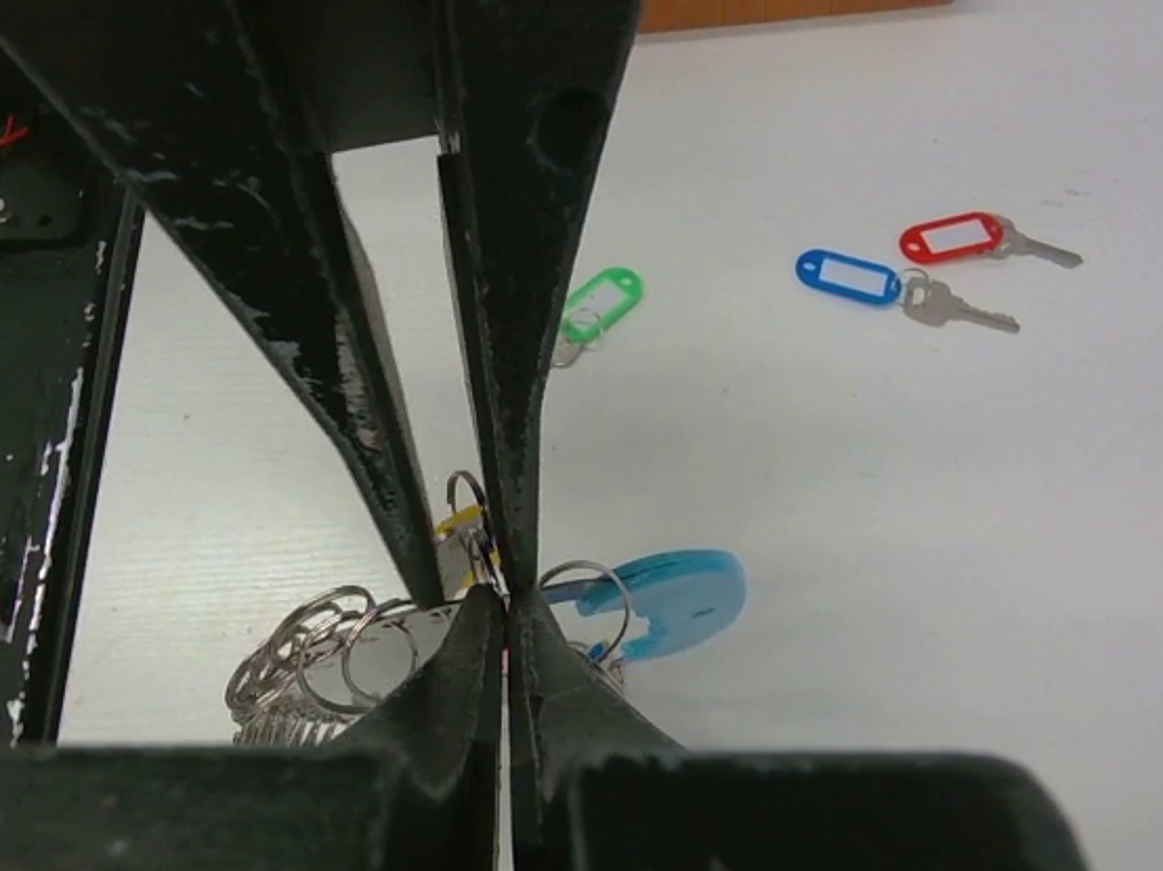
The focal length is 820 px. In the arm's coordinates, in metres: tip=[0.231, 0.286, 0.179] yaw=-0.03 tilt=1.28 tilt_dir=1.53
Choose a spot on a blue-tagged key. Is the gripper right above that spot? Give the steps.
Blue-tagged key: pixel (838, 273)
Where the gripper would land: (508, 599)
Error right in the picture ~ 0.156 m
Error up in the picture ~ 0.201 m
Picture right, in the arm's axes = (cos(yaw), sin(yaw)) = (cos(-0.03), sin(-0.03)) = (1.000, -0.030)
Picture up, in the arm's axes = (-sin(yaw), cos(yaw)) = (0.030, 1.000)
Move = error right * picture right + error up * picture up = 0.156 * (1.000, -0.030) + 0.201 * (0.030, 1.000) = (0.162, 0.196) m
New position = tip + move = (0.231, 0.286) + (0.162, 0.196) = (0.393, 0.482) m
Distance to move = sqrt(0.162**2 + 0.196**2) = 0.254 m
Lined up (within 0.02 m)? 0.254 >= 0.02, so no
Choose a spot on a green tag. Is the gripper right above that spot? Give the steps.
Green tag: pixel (614, 292)
Where the gripper would land: (508, 599)
Error right in the picture ~ 0.051 m
Error up in the picture ~ 0.191 m
Picture right, in the arm's axes = (cos(yaw), sin(yaw)) = (cos(-0.03), sin(-0.03)) = (1.000, -0.030)
Picture up, in the arm's axes = (-sin(yaw), cos(yaw)) = (0.030, 1.000)
Move = error right * picture right + error up * picture up = 0.051 * (1.000, -0.030) + 0.191 * (0.030, 1.000) = (0.057, 0.189) m
New position = tip + move = (0.231, 0.286) + (0.057, 0.189) = (0.288, 0.475) m
Distance to move = sqrt(0.057**2 + 0.189**2) = 0.197 m
Lined up (within 0.02 m)? 0.197 >= 0.02, so no
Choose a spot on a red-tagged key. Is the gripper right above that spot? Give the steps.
Red-tagged key: pixel (964, 236)
Where the gripper would land: (508, 599)
Error right in the picture ~ 0.220 m
Error up in the picture ~ 0.223 m
Picture right, in the arm's axes = (cos(yaw), sin(yaw)) = (cos(-0.03), sin(-0.03)) = (1.000, -0.030)
Picture up, in the arm's axes = (-sin(yaw), cos(yaw)) = (0.030, 1.000)
Move = error right * picture right + error up * picture up = 0.220 * (1.000, -0.030) + 0.223 * (0.030, 1.000) = (0.227, 0.216) m
New position = tip + move = (0.231, 0.286) + (0.227, 0.216) = (0.458, 0.502) m
Distance to move = sqrt(0.227**2 + 0.216**2) = 0.313 m
Lined up (within 0.02 m)? 0.313 >= 0.02, so no
